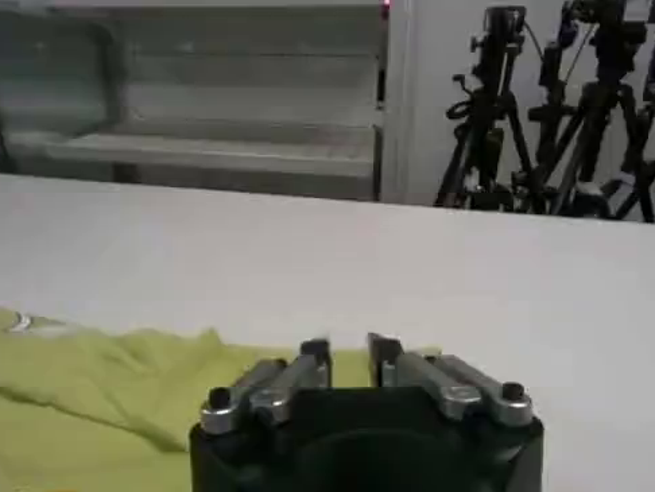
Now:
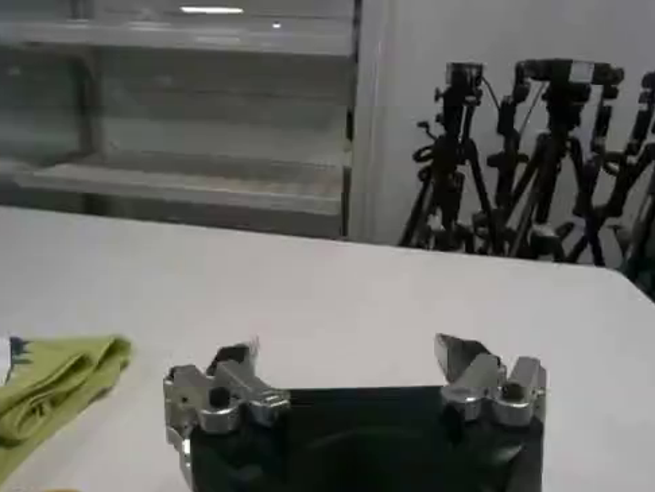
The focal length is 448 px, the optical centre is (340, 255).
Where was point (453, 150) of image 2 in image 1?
[491, 104]
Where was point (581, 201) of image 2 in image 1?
[631, 156]
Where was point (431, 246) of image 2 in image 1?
[467, 206]
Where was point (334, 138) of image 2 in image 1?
[365, 97]
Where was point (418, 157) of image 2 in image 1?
[452, 113]
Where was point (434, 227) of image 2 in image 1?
[470, 187]
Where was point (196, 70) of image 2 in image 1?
[218, 31]
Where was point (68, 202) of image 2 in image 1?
[99, 173]
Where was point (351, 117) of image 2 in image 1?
[382, 75]
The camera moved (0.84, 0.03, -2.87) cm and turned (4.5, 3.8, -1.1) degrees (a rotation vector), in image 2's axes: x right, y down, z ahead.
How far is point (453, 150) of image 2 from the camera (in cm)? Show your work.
In image 1: (491, 104)
Lens distortion: small
Without the rotation = (491, 104) rotated by (-4.5, -3.8, 1.1) degrees = (458, 147)
Parallax in x = 458 - 453 = 5 px, too small to triangulate
Estimated depth ~ 108.5 cm
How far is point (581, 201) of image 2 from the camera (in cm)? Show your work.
In image 1: (631, 156)
Lens distortion: small
Without the rotation = (631, 156) rotated by (-4.5, -3.8, 1.1) degrees = (588, 200)
Parallax in x = 588 - 581 = 7 px, too small to triangulate
Estimated depth ~ 121.1 cm
